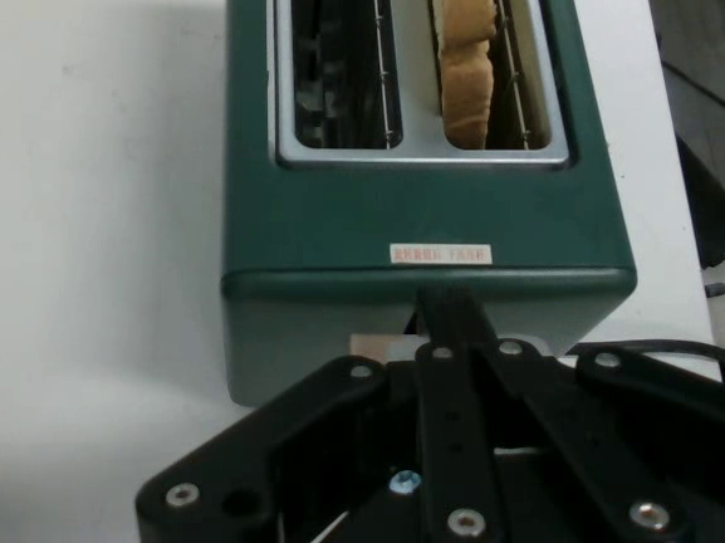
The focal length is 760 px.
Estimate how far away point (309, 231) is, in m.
0.224
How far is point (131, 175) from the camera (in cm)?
41.0
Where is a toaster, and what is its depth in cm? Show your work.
Pixel: (354, 206)
Edges: (225, 172), (611, 172)
Apparent size = 611 − 225 = 386 px
Physical size ≈ 12.2 cm
Distance = focal length × physical size / apparent size = 760 × 12.2 / 386 = 24.0 cm
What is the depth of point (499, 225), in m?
0.229
